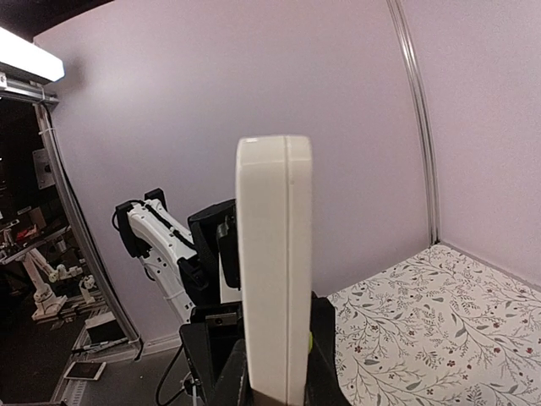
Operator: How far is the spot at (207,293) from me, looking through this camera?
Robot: Approximately 30.8 centimeters
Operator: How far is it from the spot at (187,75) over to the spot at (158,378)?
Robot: Approximately 74.4 centimeters
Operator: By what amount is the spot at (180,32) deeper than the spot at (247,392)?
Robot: Approximately 52.8 centimeters
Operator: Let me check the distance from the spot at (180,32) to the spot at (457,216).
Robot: Approximately 94.6 centimeters
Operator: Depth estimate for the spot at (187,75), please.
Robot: Approximately 62.5 centimeters
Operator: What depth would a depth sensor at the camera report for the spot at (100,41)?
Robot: Approximately 54.8 centimeters
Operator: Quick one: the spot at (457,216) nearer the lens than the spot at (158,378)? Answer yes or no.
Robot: No
